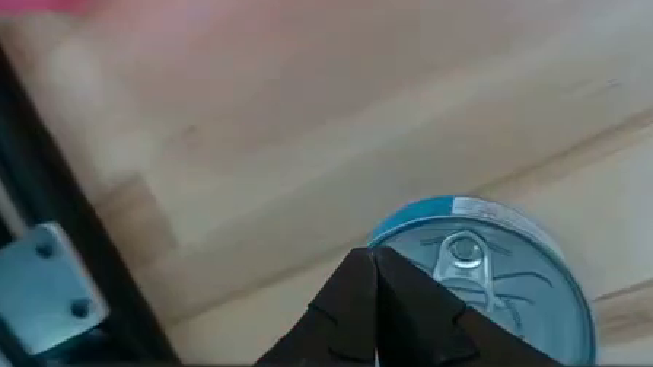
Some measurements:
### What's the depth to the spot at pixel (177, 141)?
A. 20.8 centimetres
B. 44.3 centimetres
A

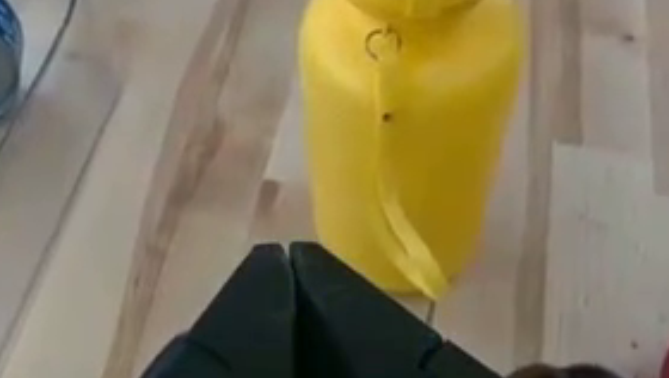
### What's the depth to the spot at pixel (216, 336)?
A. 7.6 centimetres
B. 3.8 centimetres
A

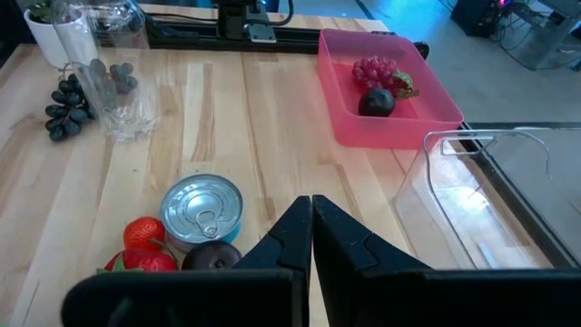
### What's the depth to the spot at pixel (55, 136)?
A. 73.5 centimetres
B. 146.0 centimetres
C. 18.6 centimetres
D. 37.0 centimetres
D

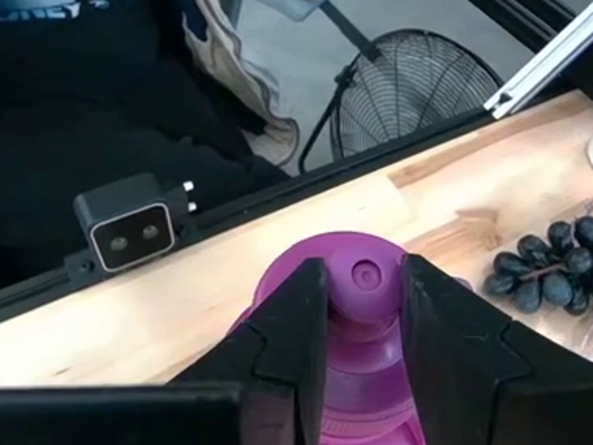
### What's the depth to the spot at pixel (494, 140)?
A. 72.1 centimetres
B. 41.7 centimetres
B

